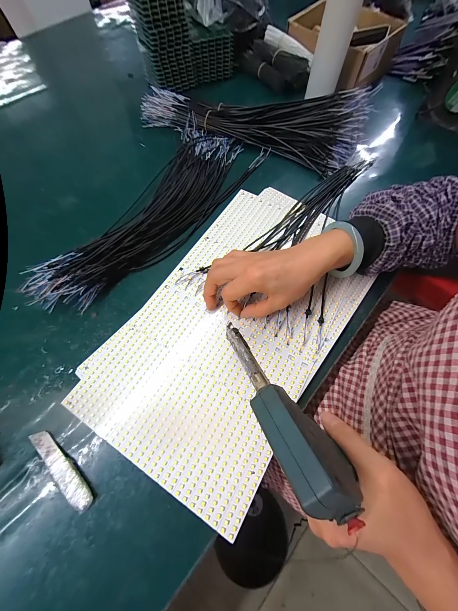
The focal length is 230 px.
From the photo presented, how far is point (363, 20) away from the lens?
541 millimetres

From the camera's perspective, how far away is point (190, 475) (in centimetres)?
23.8

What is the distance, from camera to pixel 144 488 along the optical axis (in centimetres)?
25.1

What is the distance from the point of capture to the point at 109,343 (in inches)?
11.83

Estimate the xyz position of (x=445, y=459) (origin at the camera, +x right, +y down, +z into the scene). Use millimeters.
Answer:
(160, 114, 169)

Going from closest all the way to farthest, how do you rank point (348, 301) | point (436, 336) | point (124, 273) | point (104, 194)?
point (436, 336) < point (348, 301) < point (124, 273) < point (104, 194)

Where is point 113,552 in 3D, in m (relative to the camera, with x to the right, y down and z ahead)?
(-0.114, 0.244, 0.226)

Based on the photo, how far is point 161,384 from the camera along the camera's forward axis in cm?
27.8

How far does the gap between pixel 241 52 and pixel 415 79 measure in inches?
17.66

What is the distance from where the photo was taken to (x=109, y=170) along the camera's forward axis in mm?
456

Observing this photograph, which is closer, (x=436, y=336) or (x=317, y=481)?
(x=317, y=481)

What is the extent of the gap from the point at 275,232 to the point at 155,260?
0.201 metres

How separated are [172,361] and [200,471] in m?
0.122

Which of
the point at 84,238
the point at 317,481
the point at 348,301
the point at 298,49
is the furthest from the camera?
the point at 298,49

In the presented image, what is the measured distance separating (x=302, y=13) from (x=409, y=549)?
979mm

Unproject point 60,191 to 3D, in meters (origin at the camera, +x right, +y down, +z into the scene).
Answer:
(-0.322, -0.218, 0.437)

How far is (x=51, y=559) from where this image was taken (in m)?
0.226

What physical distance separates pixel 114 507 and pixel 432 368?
0.338m

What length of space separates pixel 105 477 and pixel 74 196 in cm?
46.4

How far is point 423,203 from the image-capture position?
0.280 meters

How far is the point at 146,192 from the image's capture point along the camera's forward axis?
435mm

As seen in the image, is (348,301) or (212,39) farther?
(212,39)

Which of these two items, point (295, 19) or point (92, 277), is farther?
point (295, 19)
